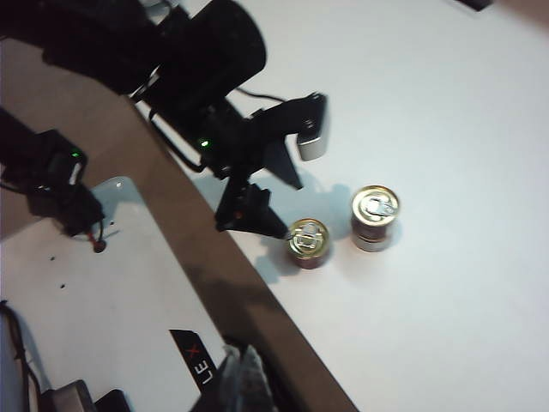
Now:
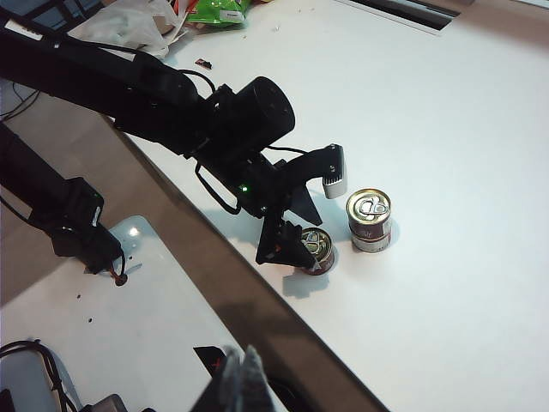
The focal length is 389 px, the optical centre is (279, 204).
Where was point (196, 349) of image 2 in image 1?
[171, 331]
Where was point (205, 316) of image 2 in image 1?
[185, 297]
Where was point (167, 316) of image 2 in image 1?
[145, 292]
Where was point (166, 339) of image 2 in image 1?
[142, 317]
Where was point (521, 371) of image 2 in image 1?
[511, 398]
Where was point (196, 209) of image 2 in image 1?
[186, 178]
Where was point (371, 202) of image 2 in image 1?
[378, 201]
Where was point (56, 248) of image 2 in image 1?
[30, 207]
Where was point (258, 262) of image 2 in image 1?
moved
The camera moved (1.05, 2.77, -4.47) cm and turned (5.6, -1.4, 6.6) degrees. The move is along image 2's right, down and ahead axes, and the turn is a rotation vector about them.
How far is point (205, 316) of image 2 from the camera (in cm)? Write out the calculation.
Same point in image 1: (185, 297)
Lens distortion: small
Without the rotation = (185, 297) rotated by (-5.6, 1.4, -6.6) degrees = (206, 348)
Parallax in y = 348 - 316 = 32 px
Pixels from centre = 348 - 204 = 144 px
Depth = (focal length · move down - pixels from centre · move ahead) / parallax = (389 · 2.77 - 144 · (-4.47)) / 32 = (1077.53 - (-643.68)) / 32 = 1721.21 / 32 = 53.8 cm
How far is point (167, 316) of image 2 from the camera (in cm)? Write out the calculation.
Same point in image 1: (145, 292)
Lens distortion: small
Without the rotation = (145, 292) rotated by (-5.6, 1.4, -6.6) degrees = (165, 347)
Parallax in y = 347 - 316 = 31 px
Pixels from centre = 347 - 204 = 143 px
Depth = (focal length · move down - pixels from centre · move ahead) / parallax = (389 · 2.77 - 143 · (-4.47)) / 31 = (1077.53 - (-639.21)) / 31 = 1716.74 / 31 = 55.4 cm
